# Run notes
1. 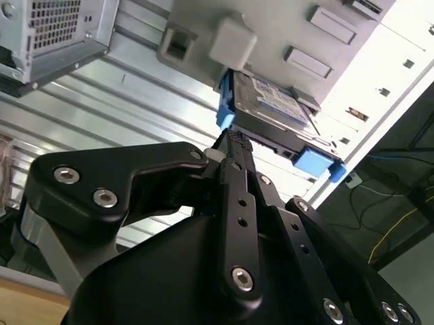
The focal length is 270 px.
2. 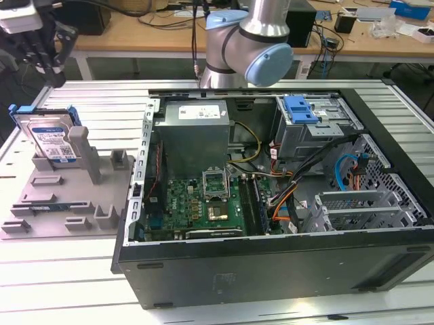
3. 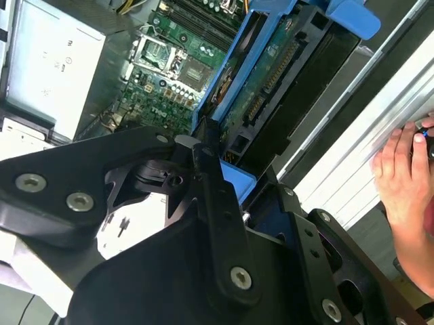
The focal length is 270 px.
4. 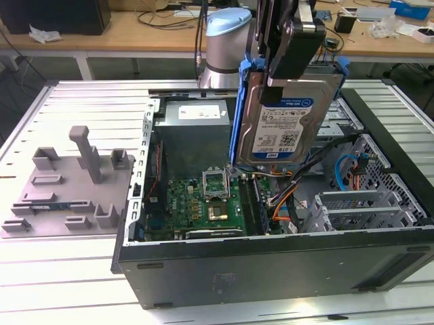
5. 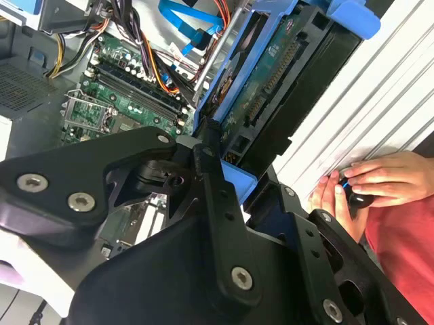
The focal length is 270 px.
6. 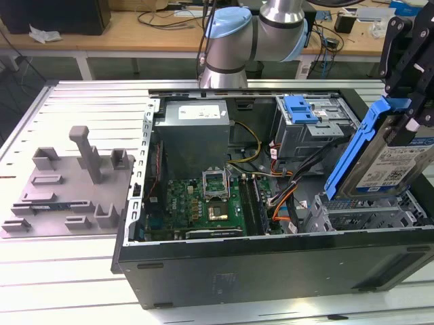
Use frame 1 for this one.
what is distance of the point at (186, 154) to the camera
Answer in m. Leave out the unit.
0.113
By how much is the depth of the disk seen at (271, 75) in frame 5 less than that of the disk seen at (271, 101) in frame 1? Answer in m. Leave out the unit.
0.146
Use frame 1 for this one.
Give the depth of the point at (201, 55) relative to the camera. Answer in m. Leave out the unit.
0.326
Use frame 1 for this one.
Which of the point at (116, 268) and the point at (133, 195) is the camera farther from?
point at (133, 195)
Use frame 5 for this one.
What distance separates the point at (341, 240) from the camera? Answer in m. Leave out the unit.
0.108
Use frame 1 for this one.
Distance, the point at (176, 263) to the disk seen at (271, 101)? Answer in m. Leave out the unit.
0.214
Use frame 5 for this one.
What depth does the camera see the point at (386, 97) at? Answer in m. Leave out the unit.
0.428
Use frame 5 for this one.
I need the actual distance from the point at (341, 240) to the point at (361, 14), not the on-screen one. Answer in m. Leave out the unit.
0.084
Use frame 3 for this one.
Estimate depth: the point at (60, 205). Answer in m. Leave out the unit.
0.065
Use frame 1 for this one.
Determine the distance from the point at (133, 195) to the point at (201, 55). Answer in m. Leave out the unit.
0.272
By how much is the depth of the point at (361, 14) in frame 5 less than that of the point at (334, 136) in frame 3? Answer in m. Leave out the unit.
0.202
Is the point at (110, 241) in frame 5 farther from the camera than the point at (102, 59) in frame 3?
yes
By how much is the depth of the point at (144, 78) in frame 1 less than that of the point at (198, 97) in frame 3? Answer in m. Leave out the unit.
0.084
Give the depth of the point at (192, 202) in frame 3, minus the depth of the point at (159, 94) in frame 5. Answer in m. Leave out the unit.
-0.304
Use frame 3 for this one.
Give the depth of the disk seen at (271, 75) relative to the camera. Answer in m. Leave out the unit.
0.118
